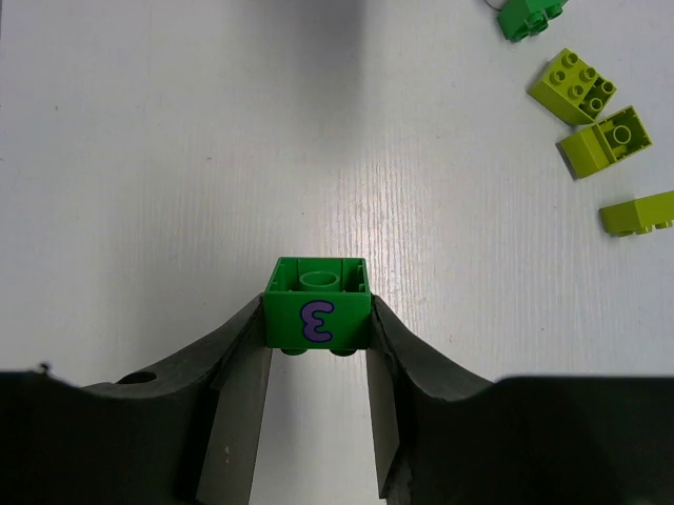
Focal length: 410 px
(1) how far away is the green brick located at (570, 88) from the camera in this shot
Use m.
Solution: 0.281
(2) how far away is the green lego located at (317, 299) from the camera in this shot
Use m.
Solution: 0.122
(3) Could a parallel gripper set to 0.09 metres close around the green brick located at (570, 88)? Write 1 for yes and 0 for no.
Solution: 1
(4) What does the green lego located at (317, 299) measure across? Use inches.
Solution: 1.2
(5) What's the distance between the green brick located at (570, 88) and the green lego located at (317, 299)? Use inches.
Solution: 10.4
